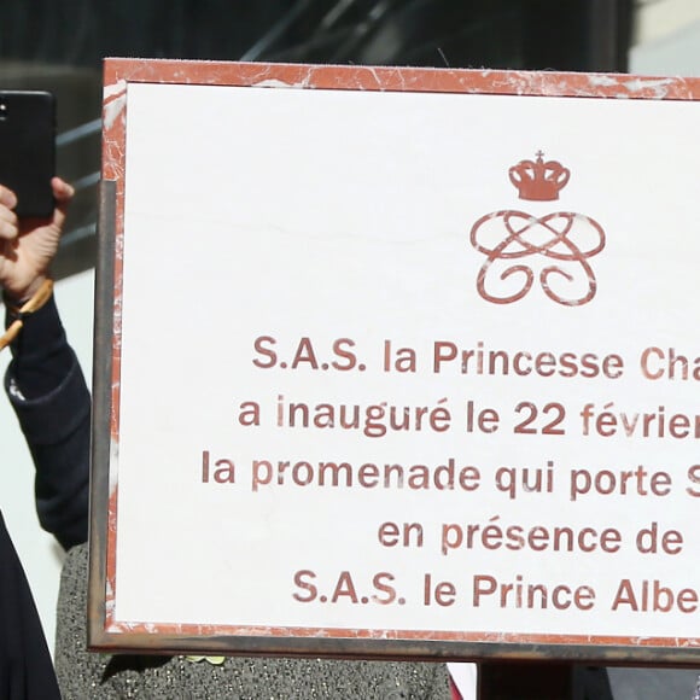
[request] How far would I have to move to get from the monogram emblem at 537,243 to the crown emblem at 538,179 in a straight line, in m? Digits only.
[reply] 0.06
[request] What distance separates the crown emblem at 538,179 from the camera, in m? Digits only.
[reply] 1.79
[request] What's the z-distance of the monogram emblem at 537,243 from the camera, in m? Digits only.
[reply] 1.80
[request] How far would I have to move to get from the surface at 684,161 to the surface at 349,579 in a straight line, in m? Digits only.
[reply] 0.47
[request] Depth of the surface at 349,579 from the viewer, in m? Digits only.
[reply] 1.79
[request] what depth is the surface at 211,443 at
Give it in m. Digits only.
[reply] 1.80
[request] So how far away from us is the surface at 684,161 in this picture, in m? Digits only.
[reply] 1.81
